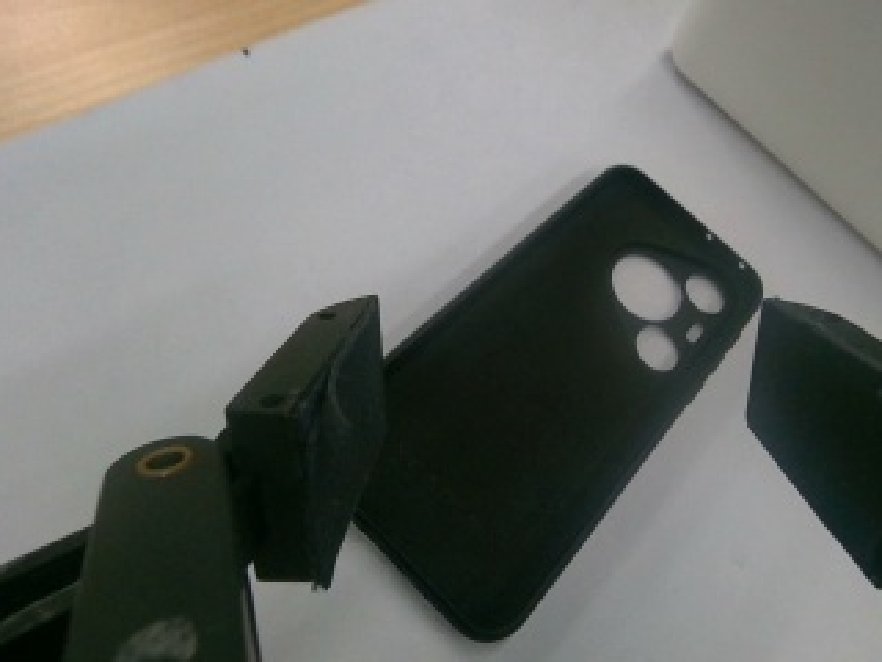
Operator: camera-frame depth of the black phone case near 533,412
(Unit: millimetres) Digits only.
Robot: 192
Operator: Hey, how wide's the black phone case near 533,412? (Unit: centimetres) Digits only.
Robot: 8.2
